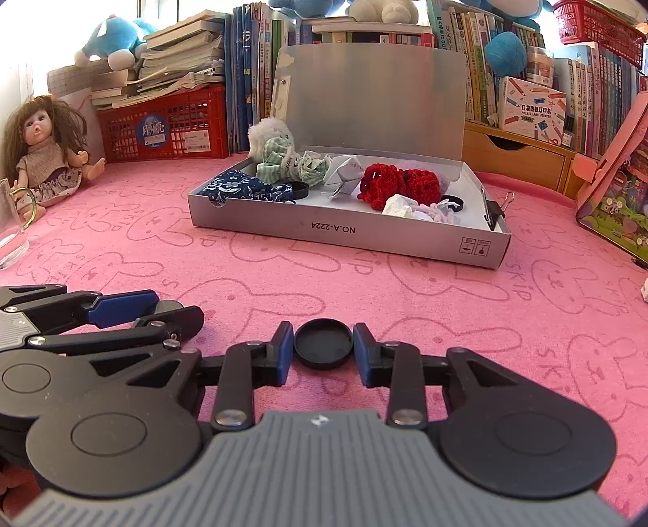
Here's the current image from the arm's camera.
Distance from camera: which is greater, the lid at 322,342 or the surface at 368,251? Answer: surface at 368,251
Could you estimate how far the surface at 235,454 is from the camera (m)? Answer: 0.045
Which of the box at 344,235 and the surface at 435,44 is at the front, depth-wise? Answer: box at 344,235
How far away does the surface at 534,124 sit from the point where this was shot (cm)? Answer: 36.8
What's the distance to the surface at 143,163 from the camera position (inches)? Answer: 21.4
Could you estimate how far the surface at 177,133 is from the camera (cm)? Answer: 52.1
